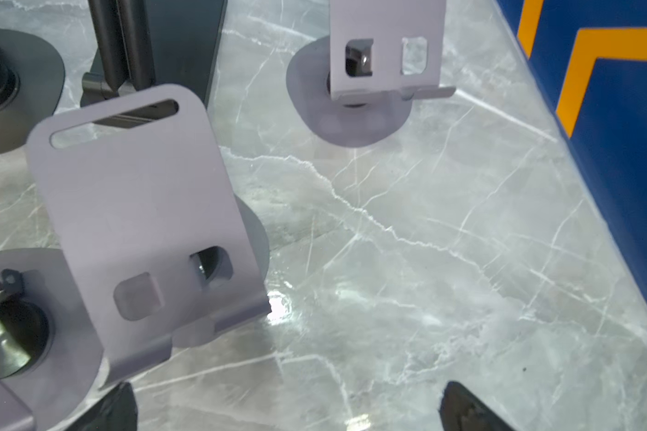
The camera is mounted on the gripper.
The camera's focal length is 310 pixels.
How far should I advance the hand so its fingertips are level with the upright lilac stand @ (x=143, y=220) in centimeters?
roughly 3.4 cm
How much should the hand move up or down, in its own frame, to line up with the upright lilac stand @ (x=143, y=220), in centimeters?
up: 4.0 cm
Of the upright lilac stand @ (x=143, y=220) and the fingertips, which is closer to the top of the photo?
the upright lilac stand @ (x=143, y=220)
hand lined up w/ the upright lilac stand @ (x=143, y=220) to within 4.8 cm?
no
